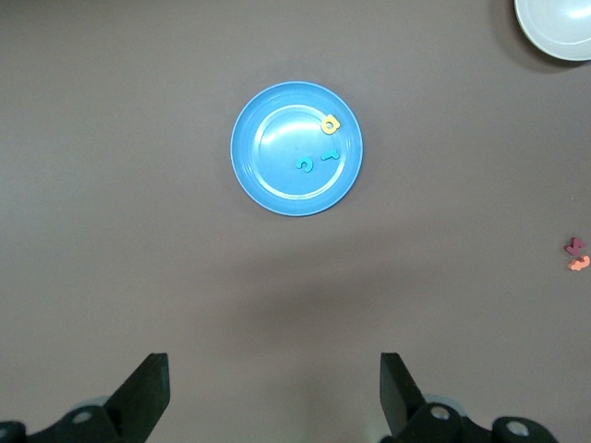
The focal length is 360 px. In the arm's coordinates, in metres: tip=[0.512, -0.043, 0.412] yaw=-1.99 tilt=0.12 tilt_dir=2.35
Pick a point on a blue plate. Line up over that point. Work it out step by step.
Blue plate: pixel (296, 168)
Spot straight below the gripper: (303, 214)
Error right in the image: about -0.009 m
Error up in the image: about 0.070 m
Image right, in the arm's axes = (cos(yaw), sin(yaw)) = (cos(-1.99), sin(-1.99)) = (-0.407, -0.913)
Image up, in the arm's axes = (-sin(yaw), cos(yaw)) = (0.913, -0.407)
Move = error right * image right + error up * image up = -0.009 * (-0.407, -0.913) + 0.070 * (0.913, -0.407) = (0.068, -0.020) m
Goal = tip + move = (0.512, -0.043) + (0.068, -0.020) = (0.580, -0.063) m
Length of the move = sqrt(0.068^2 + (-0.020)^2) = 0.071 m
Lined up before the move (within 0.02 m)? 0.071 >= 0.02, so no
